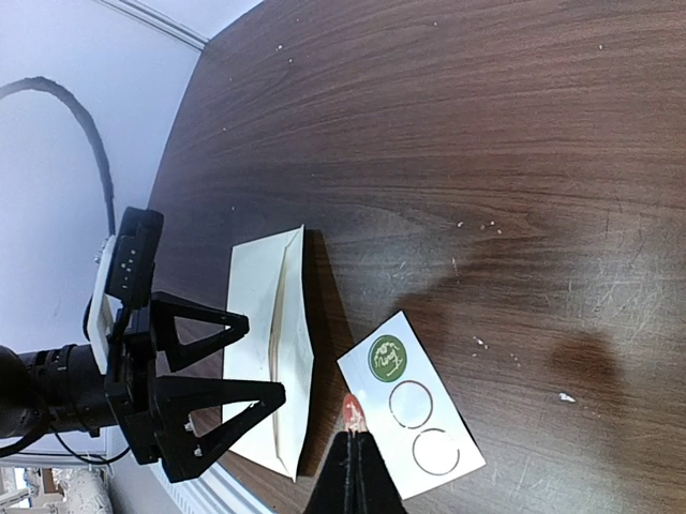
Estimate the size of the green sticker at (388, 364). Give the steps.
True size ≈ 3.2 cm
Opposite edges: (388, 335), (388, 381)
Size in the image = 381 - 335 = 46 px
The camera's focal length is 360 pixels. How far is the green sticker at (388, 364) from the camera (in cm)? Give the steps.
Distance from the camera = focal length × true size / size in the image = 360 × 3.2 / 46 = 25.0 cm
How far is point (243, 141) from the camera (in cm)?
43.6
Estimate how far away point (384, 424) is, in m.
0.229
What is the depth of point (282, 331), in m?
0.313
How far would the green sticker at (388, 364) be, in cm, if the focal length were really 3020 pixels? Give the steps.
Distance from the camera = focal length × true size / size in the image = 3020 × 3.2 / 46 = 210.1 cm
